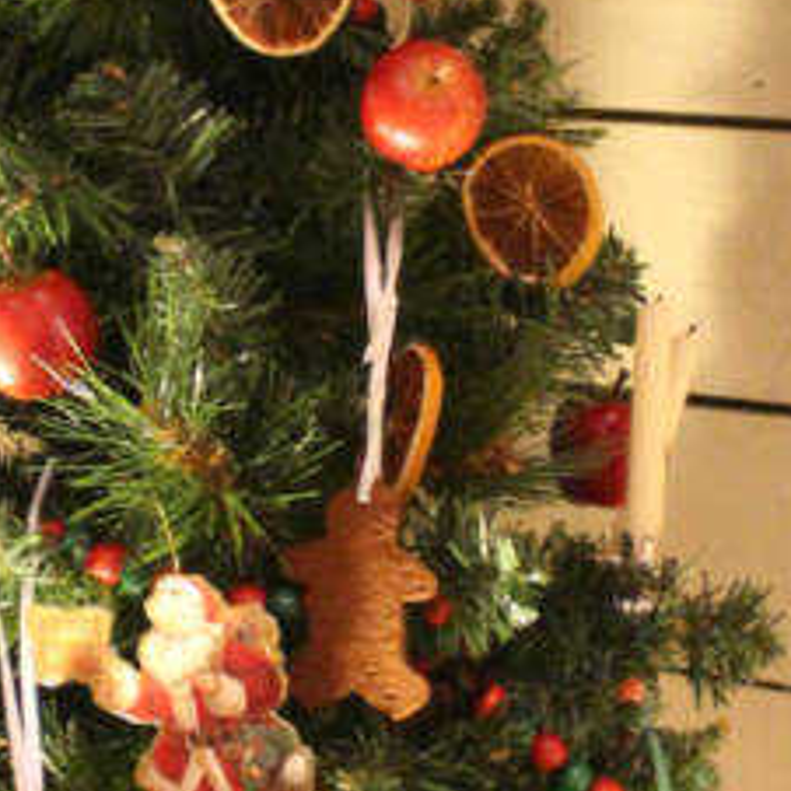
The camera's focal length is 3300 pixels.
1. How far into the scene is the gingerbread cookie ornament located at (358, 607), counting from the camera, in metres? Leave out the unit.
1.184
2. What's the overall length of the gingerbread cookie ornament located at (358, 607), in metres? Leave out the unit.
0.078
